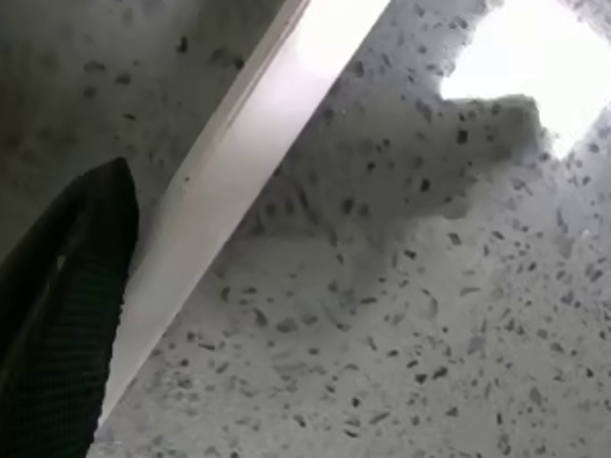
Say the depth of the point at <229, 254>.
6.0 in
Seen from the camera, which is farther off, the point at <495, 422> or the point at <599, 146>?
the point at <495, 422>
Need depth of the point at <139, 46> from the camera.
5.3 in
